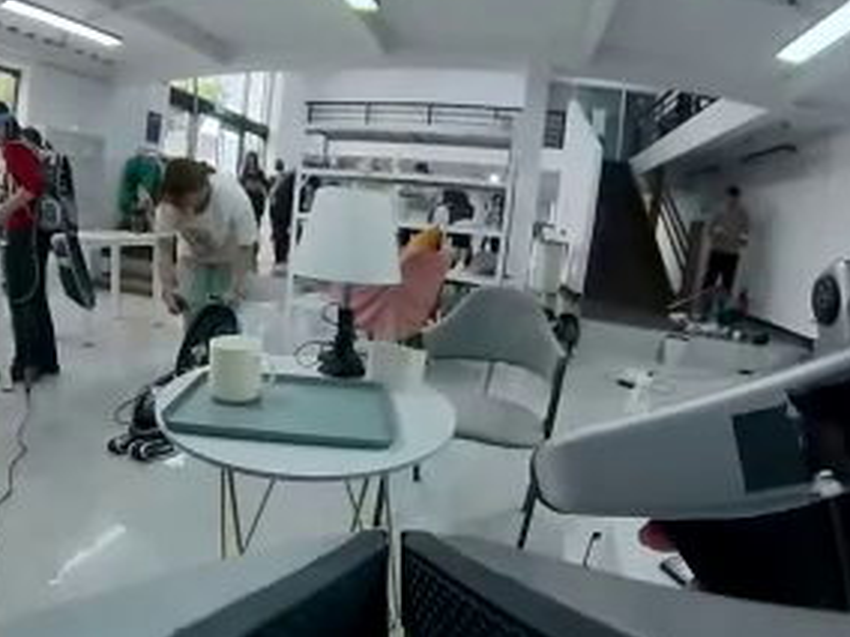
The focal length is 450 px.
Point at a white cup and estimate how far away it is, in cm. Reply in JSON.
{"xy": [231, 357], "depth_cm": 66.7}
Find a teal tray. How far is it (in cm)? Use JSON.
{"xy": [300, 411], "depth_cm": 69.5}
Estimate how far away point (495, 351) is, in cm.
157.4
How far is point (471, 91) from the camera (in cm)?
466.3
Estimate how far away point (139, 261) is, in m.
4.296
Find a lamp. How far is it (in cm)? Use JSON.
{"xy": [345, 246], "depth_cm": 80.2}
